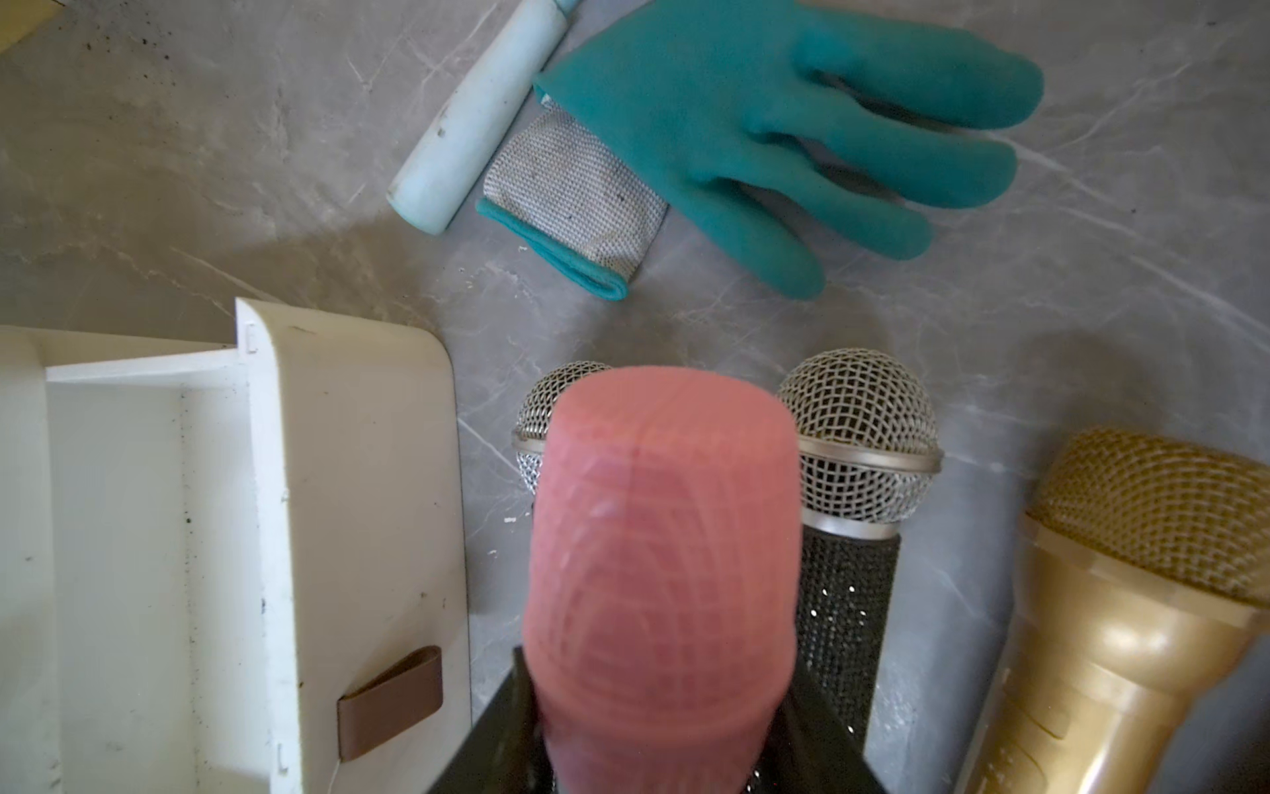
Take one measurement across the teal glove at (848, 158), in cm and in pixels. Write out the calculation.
Physical size ≈ 14.9 cm
Endpoints: (560, 107), (1008, 187)
Size in pixels = √((1008 − 560)² + (187 − 107)²) = 455 px
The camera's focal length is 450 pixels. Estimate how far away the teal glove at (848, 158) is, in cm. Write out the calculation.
Distance = focal length × physical size / size in pixels = 450 × 14.9 / 455 = 14.7 cm
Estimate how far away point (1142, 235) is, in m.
0.137
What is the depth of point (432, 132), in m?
0.186
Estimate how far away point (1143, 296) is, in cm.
13.7
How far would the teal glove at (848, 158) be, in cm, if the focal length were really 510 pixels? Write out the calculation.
Distance = focal length × physical size / size in pixels = 510 × 14.9 / 455 = 16.7 cm
